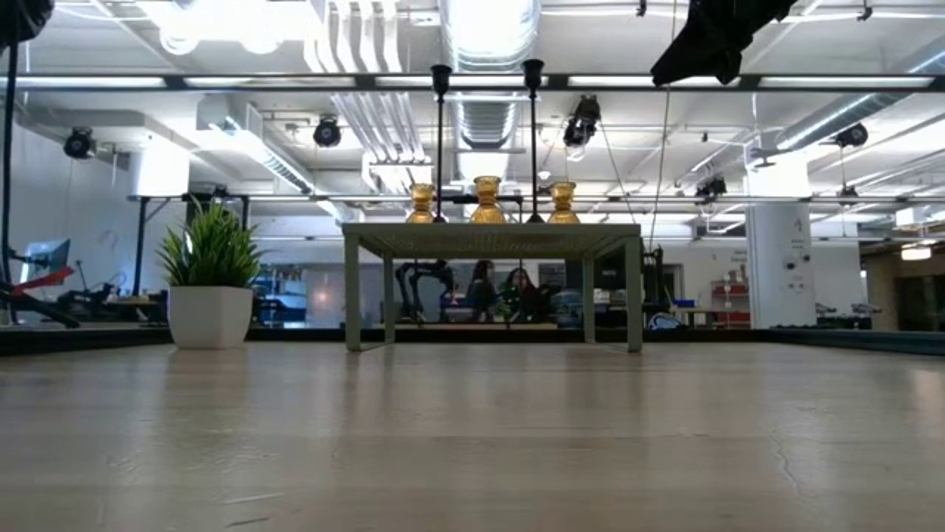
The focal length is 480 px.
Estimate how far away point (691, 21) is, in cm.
51.4
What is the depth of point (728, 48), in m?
0.55
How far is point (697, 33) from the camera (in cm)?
51.7
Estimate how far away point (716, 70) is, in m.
0.56
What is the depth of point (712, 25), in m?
0.49
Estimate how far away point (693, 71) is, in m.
0.55
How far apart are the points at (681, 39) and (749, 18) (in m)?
0.07
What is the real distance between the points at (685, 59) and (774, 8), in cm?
9.7
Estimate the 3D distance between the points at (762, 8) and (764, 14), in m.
0.007
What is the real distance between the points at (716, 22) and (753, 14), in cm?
4.3
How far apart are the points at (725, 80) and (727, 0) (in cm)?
12.5
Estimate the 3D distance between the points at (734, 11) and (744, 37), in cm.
8.3
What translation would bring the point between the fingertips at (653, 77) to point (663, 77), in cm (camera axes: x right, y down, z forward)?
1.4, -0.2, 0.4
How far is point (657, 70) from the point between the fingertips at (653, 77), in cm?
1.6
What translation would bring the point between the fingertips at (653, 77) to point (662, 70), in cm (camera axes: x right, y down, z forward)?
0.3, -0.1, -1.9
